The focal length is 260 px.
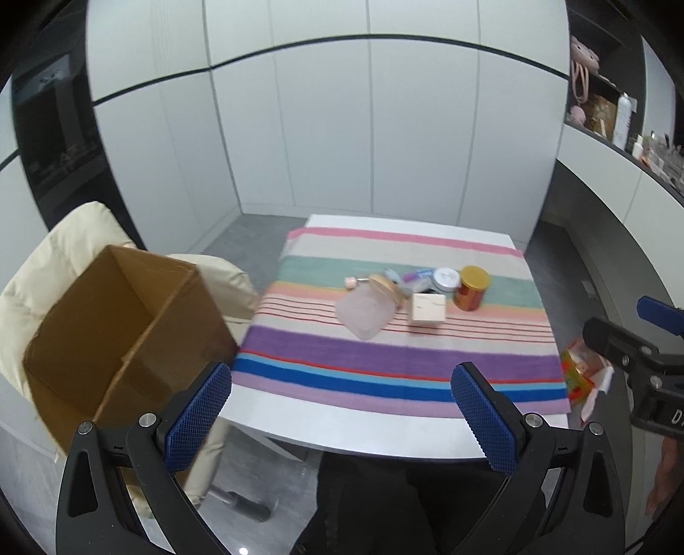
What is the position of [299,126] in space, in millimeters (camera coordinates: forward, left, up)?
(1134, 206, 820)

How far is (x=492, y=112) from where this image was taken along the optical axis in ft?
2.60

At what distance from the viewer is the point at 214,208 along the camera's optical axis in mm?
1401

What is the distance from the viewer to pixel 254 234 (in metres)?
1.47

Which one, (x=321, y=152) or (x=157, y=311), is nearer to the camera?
(x=157, y=311)

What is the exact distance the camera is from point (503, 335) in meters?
0.39

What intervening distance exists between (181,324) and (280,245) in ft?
3.74

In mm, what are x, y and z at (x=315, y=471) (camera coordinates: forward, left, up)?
(627, 72, -530)

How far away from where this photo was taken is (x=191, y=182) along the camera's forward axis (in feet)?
3.83

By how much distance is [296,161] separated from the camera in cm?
128.8

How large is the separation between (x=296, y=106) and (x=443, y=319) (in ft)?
4.01

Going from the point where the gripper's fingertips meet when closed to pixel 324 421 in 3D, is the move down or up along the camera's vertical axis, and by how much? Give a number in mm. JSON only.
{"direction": "down", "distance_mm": 141}

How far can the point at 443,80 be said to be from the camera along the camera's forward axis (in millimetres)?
776

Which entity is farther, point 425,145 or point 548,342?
point 425,145

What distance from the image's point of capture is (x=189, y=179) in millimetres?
1146

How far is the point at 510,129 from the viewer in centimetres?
81.1

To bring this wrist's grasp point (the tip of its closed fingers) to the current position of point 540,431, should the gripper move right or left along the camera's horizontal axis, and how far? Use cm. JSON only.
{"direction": "right", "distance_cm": 6.1}

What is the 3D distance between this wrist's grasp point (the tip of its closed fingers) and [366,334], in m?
0.28

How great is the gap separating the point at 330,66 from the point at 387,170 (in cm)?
59.2

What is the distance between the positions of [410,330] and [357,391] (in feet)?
0.44

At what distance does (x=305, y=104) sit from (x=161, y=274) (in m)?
1.12

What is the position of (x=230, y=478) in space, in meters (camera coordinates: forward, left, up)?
(0.598, 0.338, -0.583)

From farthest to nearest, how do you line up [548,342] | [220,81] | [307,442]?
[220,81] → [548,342] → [307,442]

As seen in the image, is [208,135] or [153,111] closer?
[153,111]

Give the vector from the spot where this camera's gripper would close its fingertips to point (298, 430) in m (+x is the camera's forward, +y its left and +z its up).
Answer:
(0.178, 0.055, -0.152)

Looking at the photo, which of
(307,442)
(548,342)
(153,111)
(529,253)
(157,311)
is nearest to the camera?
(307,442)

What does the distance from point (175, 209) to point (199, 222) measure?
8.12 inches
